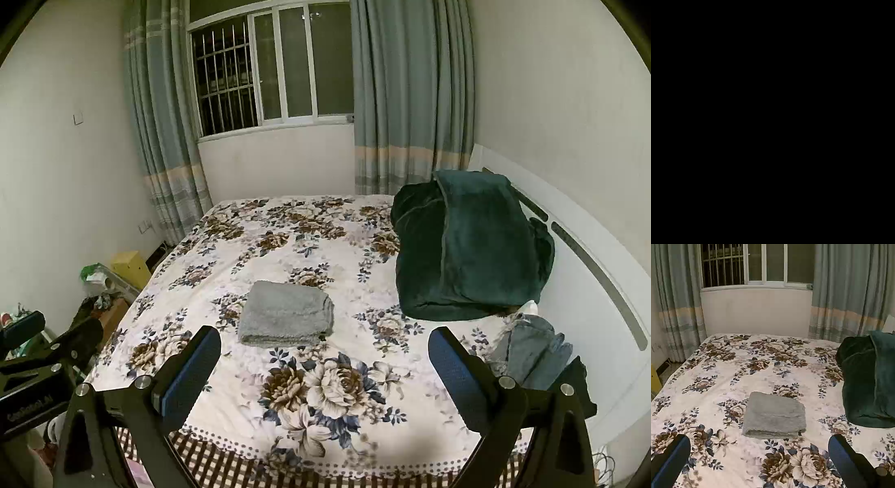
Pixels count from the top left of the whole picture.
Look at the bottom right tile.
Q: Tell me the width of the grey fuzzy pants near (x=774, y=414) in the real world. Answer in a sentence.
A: The grey fuzzy pants near (x=774, y=414) has a width of 303mm.
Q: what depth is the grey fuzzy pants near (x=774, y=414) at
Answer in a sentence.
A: The grey fuzzy pants near (x=774, y=414) appears at a camera distance of 813mm.
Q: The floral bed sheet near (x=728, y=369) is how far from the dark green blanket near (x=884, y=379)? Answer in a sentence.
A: The straight-line distance between the dark green blanket near (x=884, y=379) and the floral bed sheet near (x=728, y=369) is 1049mm.
